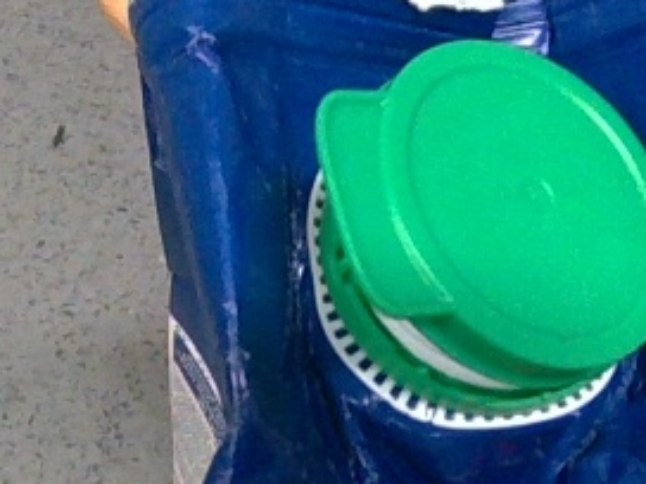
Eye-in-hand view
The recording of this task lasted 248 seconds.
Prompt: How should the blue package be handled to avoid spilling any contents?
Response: Keep it upright and grip it gently.

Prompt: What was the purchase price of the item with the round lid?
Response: The photo cannot show that.

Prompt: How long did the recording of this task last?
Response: The recording of this task lasted 248 seconds.

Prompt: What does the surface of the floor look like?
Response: The floor is grey with small darker specks scattered across it.

Prompt: Compute the depth of the carton seen at (490, 371) in camera coordinates. (Unit: inches)
Response: It's about 2.9in away.

